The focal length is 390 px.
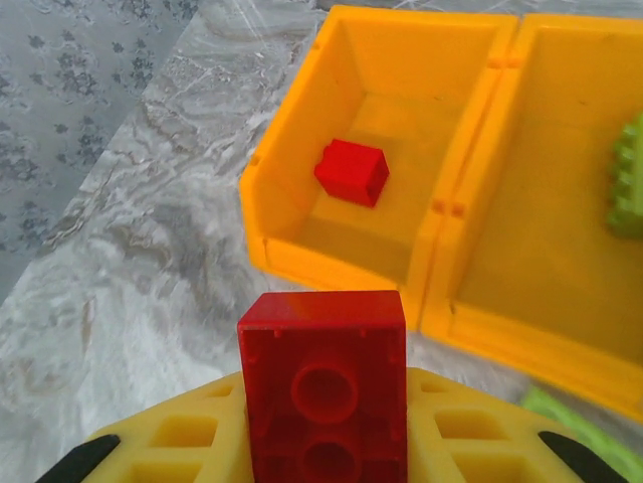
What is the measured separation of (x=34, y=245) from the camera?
1.493 ft

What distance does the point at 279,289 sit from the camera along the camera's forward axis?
29.0 centimetres

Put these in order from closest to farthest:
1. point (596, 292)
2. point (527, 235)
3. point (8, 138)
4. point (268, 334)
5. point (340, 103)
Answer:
point (268, 334), point (596, 292), point (527, 235), point (340, 103), point (8, 138)

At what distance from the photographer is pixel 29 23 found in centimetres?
38.1

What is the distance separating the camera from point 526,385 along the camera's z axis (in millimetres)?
219

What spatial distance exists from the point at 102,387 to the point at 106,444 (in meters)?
0.298

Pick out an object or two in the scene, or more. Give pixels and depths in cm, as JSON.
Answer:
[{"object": "lime green lego", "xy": [627, 187], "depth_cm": 21.2}, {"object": "red lego", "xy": [324, 387], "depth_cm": 7.3}]

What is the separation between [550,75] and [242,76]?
0.272 m

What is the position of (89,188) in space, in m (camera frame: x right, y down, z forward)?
(-0.239, -0.055, 0.399)

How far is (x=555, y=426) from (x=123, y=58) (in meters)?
0.551

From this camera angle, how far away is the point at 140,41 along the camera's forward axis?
47.9cm

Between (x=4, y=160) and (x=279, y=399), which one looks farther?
(x=4, y=160)

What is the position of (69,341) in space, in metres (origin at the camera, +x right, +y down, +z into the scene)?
(-0.219, 0.086, 0.337)

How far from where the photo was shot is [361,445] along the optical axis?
73 millimetres

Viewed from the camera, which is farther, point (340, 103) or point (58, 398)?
point (58, 398)

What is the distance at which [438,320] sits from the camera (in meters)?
0.207

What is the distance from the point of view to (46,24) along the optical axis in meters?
0.392

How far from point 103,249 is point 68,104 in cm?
19.3
